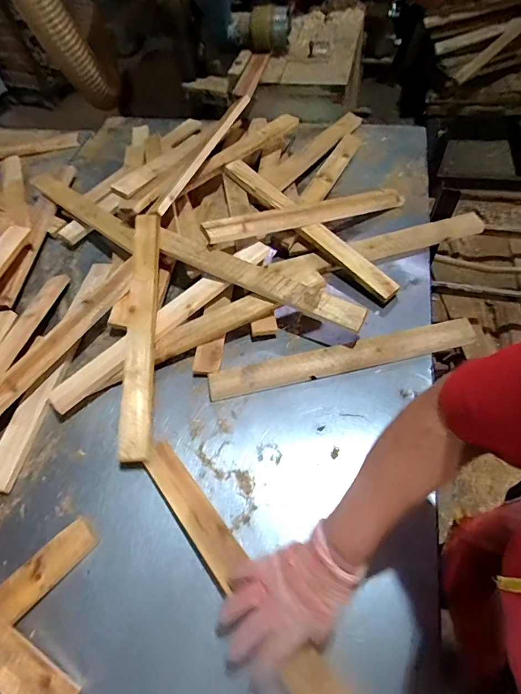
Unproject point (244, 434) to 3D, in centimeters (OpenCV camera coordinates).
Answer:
(-2.7, 14.9, 68.6)

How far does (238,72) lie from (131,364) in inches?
41.41

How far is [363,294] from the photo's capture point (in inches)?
32.78

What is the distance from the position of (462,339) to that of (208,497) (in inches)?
21.32

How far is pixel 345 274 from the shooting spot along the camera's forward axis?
0.85 metres

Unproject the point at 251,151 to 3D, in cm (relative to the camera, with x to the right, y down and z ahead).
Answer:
(-2.3, -52.5, 107.0)

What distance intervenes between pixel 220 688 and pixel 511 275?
1256 mm

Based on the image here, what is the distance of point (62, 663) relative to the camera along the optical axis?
1.704 ft

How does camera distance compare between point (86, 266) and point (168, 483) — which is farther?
point (86, 266)

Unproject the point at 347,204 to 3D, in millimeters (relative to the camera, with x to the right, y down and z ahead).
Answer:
(197, -326, 911)

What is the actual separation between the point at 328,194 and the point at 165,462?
790 mm

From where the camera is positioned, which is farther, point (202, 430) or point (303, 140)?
point (303, 140)

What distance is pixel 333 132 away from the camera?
1166 mm

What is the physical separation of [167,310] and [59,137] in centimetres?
94.8

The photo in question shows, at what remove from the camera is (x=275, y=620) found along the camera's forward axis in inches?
17.20

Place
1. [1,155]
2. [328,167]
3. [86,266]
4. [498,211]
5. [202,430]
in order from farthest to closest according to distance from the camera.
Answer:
[498,211] > [1,155] > [328,167] > [86,266] > [202,430]

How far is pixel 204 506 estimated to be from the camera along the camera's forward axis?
0.60 m

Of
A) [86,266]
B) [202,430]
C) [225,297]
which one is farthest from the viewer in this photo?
[86,266]

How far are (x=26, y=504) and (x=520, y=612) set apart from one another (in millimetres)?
670

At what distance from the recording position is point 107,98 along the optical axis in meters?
1.53

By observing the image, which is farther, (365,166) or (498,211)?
(498,211)

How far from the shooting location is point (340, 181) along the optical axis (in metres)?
1.08

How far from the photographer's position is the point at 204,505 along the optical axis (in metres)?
0.60
